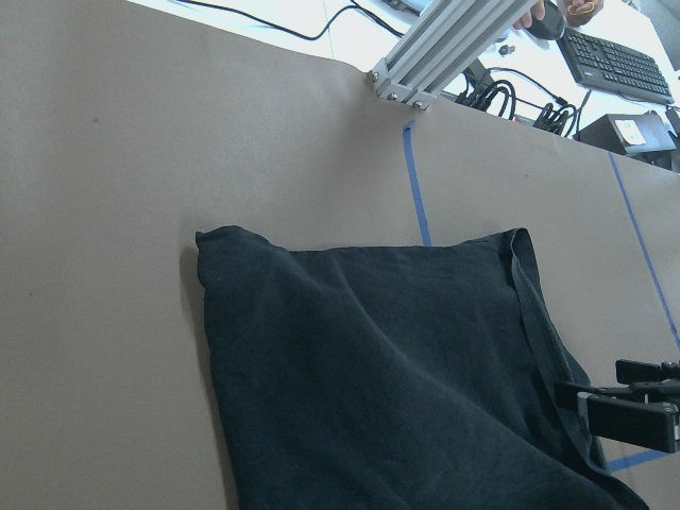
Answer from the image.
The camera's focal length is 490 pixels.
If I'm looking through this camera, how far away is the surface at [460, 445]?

38.4 centimetres

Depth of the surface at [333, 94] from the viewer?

46.1 centimetres

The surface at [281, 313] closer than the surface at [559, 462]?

yes

